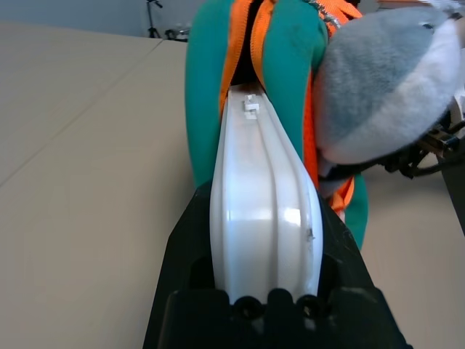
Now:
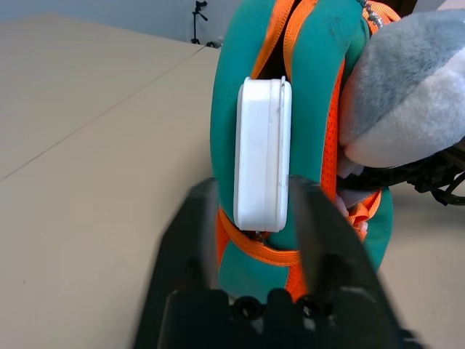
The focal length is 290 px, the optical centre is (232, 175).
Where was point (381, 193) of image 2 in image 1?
[353, 178]
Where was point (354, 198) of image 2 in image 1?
[329, 188]
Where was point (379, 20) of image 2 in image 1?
[335, 20]
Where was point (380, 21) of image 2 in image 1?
[336, 21]
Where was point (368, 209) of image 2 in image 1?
[343, 197]
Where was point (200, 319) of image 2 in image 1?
on the gripper
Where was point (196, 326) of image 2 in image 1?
on the gripper
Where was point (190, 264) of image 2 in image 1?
on the gripper
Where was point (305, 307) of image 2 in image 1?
on the gripper
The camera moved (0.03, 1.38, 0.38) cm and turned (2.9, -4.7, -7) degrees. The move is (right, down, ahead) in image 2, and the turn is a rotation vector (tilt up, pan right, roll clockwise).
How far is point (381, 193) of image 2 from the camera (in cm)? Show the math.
In image 1: (353, 178)
Lens distortion: small
Without the rotation = (353, 178) rotated by (-2.9, 4.7, 7) degrees = (380, 210)
Shift in y = 210 - 193 = 17 px
Pixels from centre = 210 - 175 = 35 px
Depth = (focal length · move down - pixels from centre · move ahead) / shift = (290 · 1.38 - 35 · 0.38) / 17 = (400.2 - 13.3) / 17 = 386.9 / 17 = 22.8 cm
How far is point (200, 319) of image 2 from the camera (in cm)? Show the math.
In image 1: it moves with the camera, so can't triangulate
Estimated depth ≈ 6.2 cm
